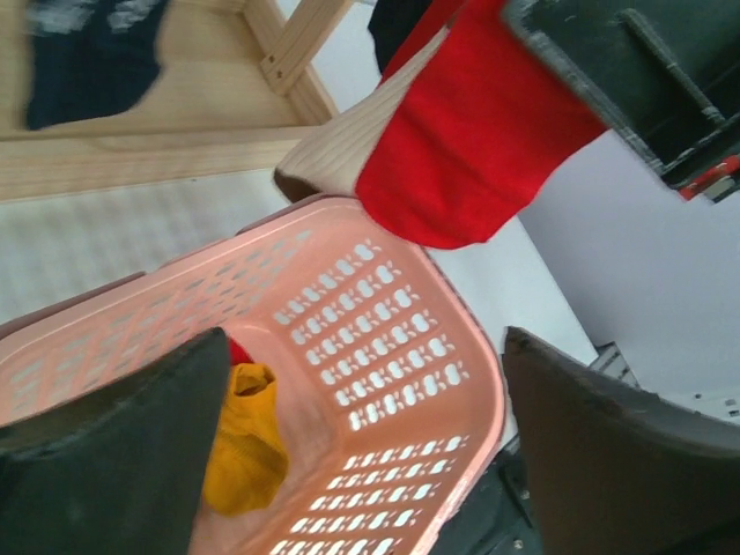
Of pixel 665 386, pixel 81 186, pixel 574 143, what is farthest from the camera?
pixel 665 386

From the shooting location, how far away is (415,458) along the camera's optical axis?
13.73 inches

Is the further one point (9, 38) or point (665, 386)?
point (665, 386)

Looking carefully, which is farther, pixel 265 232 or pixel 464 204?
pixel 265 232

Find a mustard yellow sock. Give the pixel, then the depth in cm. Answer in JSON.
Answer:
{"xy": [242, 441], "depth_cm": 36.0}

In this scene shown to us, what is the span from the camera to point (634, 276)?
79.6 centimetres

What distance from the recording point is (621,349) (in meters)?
0.839

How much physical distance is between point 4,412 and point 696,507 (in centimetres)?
25.9

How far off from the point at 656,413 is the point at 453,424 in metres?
0.280

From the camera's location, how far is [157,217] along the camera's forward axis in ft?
1.443

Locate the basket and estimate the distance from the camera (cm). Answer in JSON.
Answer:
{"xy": [387, 334], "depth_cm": 38.8}

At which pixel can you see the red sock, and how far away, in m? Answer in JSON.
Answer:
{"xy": [467, 162], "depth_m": 0.209}

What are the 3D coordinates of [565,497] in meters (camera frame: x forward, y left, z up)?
(0.101, -0.040, -0.045)

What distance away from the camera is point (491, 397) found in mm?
337

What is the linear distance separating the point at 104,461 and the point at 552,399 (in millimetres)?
87

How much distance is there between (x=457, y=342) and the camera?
0.355m

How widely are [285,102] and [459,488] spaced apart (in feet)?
1.599

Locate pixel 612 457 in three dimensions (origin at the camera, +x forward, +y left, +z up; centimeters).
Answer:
(8.2, -4.0, -3.0)

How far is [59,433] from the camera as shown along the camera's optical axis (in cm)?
7.3

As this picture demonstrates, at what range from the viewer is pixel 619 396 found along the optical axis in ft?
0.297
